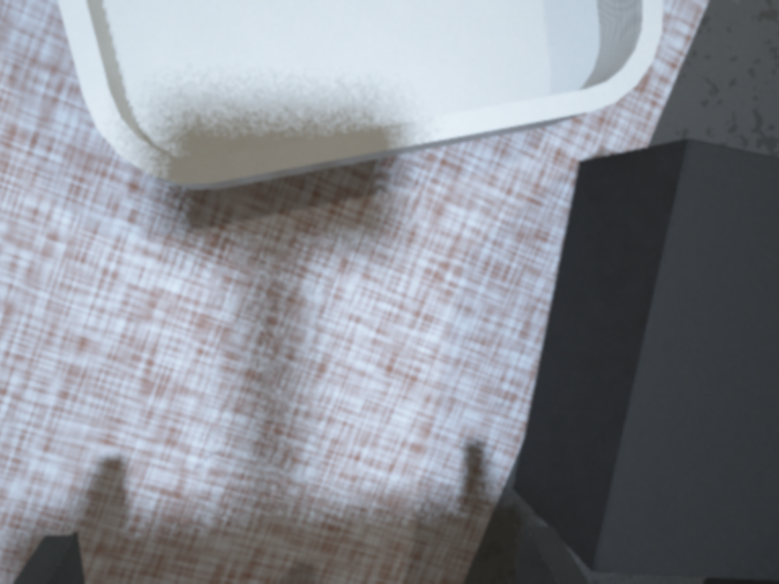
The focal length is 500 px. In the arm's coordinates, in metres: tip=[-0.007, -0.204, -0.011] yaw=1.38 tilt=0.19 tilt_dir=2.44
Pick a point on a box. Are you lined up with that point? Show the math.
Box: pixel (700, 365)
Spot straight below the gripper: (294, 466)
Gap right in the image ≈ 0.107 m
Gap up in the image ≈ 0.045 m
Image right, in the arm's axes = (cos(yaw), sin(yaw)) = (cos(1.38), sin(1.38)) = (0.190, 0.982)
Image up, in the arm's axes = (-sin(yaw), cos(yaw)) = (-0.982, 0.190)
Move = gap right × image right + gap up × image up = 0.107 × (0.190, 0.982) + 0.045 × (-0.982, 0.190) = (-0.024, 0.114) m
Target = tip + move = (-0.007, -0.204) + (-0.024, 0.114) = (-0.031, -0.090) m
Length of the move = √((-0.024)² + 0.114²) = 0.116 m
Lined up (within 0.02 m)? 0.116 ≥ 0.02, so no
